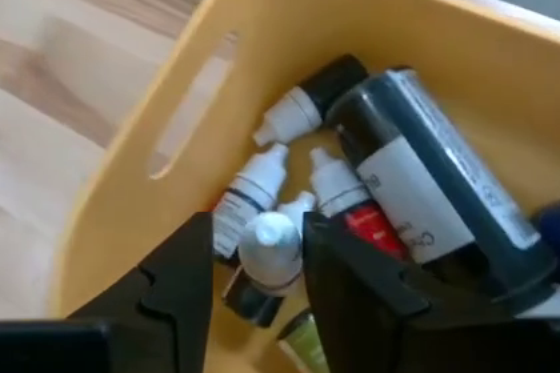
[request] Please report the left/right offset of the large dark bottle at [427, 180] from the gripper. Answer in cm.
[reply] right by 5.2 cm
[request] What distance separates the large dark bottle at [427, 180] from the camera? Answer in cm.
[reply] 13.1 cm
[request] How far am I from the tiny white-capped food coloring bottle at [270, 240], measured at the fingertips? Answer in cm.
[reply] 0.7 cm
